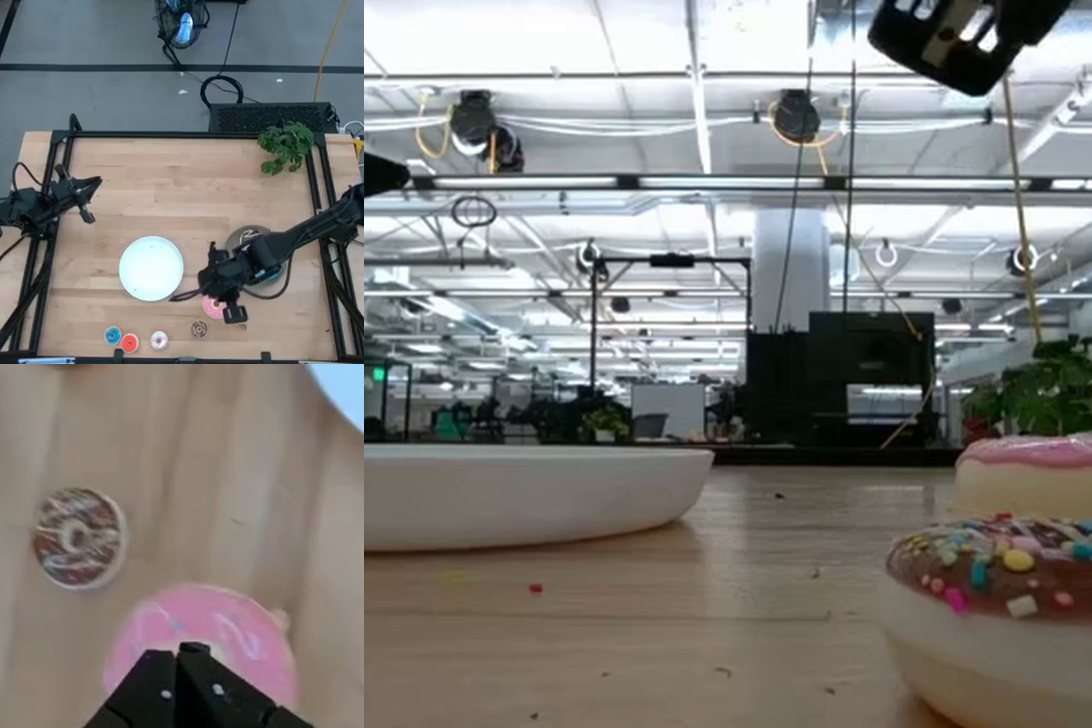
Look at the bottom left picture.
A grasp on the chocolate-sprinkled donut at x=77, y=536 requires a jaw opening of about 1.8 inches.
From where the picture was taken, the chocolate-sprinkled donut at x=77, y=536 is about 9.4 inches away.
